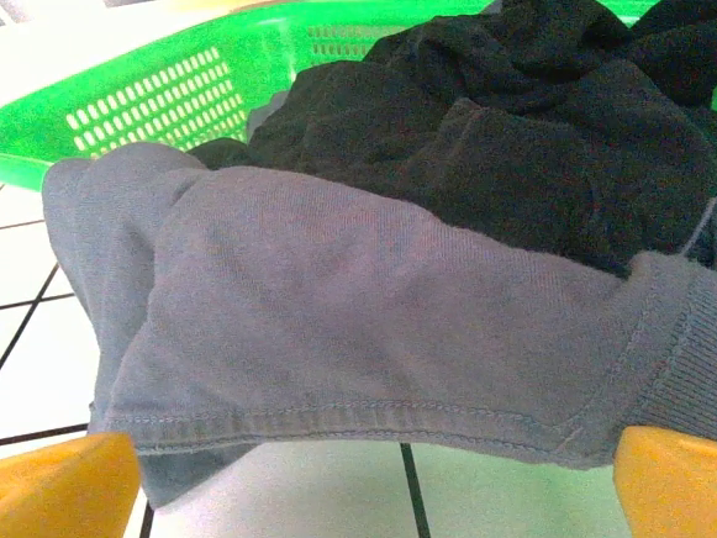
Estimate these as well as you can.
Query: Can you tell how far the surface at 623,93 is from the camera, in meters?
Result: Measured from the camera, the surface at 623,93 is 0.200 meters away.
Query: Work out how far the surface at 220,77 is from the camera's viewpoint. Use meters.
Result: From the viewpoint of this photo, the surface at 220,77 is 0.370 meters away.
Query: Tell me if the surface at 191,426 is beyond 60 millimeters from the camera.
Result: Yes
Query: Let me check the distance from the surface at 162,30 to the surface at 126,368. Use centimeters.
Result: Straight-line distance, the surface at 162,30 to the surface at 126,368: 37.4 centimeters.
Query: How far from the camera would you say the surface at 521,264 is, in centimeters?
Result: From the viewpoint of this photo, the surface at 521,264 is 10.0 centimeters away.
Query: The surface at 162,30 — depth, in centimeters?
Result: The distance from the camera to the surface at 162,30 is 41.0 centimeters.
